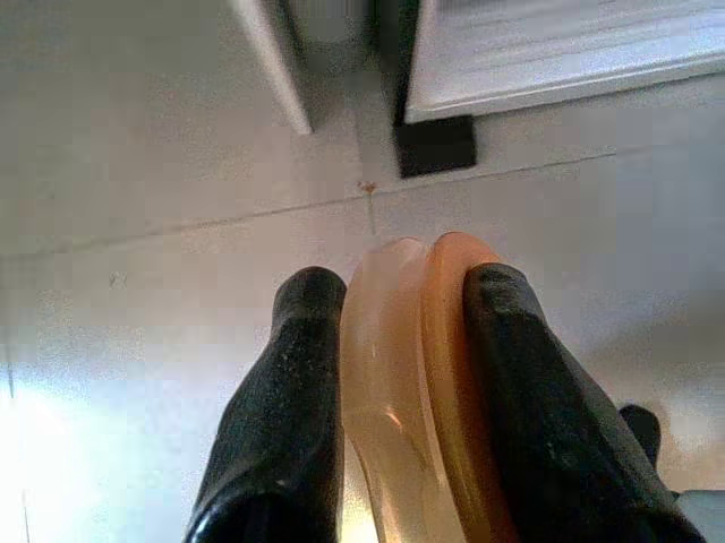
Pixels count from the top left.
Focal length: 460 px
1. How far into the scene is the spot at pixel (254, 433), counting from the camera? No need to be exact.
I'd estimate 57 millimetres.
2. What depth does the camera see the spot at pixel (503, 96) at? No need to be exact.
529 millimetres or so.
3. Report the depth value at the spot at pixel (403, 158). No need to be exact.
It's about 584 millimetres away.
